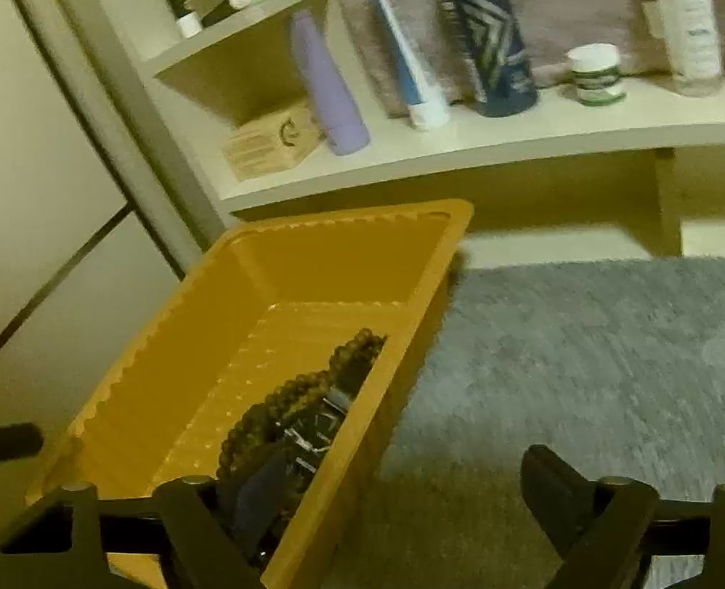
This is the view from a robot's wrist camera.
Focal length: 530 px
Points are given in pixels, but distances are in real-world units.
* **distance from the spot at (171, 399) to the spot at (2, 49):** 15.3in
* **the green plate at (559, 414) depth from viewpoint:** not found
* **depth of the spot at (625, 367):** 10.2in
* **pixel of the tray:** (173, 345)
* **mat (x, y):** (697, 375)
